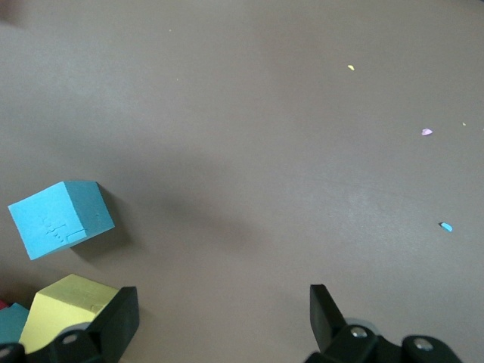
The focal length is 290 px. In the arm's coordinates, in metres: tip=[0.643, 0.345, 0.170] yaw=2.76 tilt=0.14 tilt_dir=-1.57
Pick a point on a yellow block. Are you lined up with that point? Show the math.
Yellow block: at (74, 299)
Going straight down, the gripper lands at: (240, 237)
Gap right in the image ≈ -0.167 m
Gap up in the image ≈ -0.054 m
Image right, in the arm's axes = (cos(yaw), sin(yaw)) = (cos(2.76), sin(2.76)) = (-0.928, 0.372)
Image up, in the arm's axes = (-sin(yaw), cos(yaw)) = (-0.372, -0.928)
Move = gap right × image right + gap up × image up = -0.167 × (-0.928, 0.372) + (-0.054) × (-0.372, -0.928) = (0.175, -0.012) m
Goal = tip + move = (0.643, 0.345) + (0.175, -0.012) = (0.818, 0.333) m
Length of the move = √(0.175² + (-0.012)²) = 0.175 m
Lined up (within 0.02 m)? 0.175 ≥ 0.02, so no
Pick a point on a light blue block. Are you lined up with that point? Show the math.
Light blue block: at (68, 213)
Going straight down, the gripper lands at: (240, 237)
Gap right in the image ≈ -0.164 m
Gap up in the image ≈ 0.033 m
Image right, in the arm's axes = (cos(yaw), sin(yaw)) = (cos(2.76), sin(2.76)) = (-0.928, 0.372)
Image up, in the arm's axes = (-sin(yaw), cos(yaw)) = (-0.372, -0.928)
Move = gap right × image right + gap up × image up = -0.164 × (-0.928, 0.372) + 0.033 × (-0.372, -0.928) = (0.140, -0.092) m
Goal = tip + move = (0.643, 0.345) + (0.140, -0.092) = (0.783, 0.253) m
Length of the move = √(0.140² + (-0.092)²) = 0.168 m
Lined up (within 0.02 m)? 0.168 ≥ 0.02, so no
